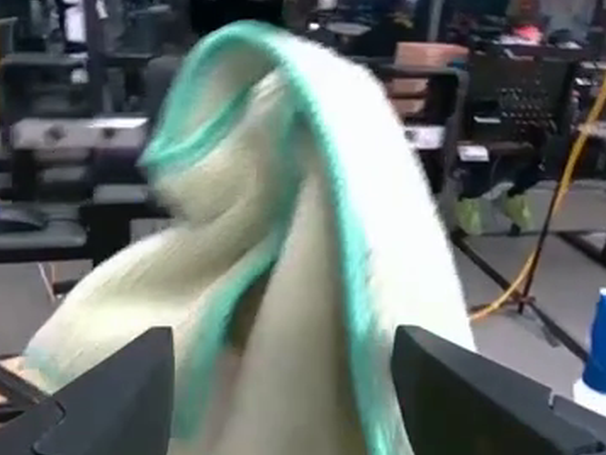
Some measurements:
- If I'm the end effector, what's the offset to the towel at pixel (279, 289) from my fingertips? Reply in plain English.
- To land the fingertips on the towel at pixel (279, 289), translate the gripper 0.1 inches to the left, 0.1 inches up and 0.8 inches forward.
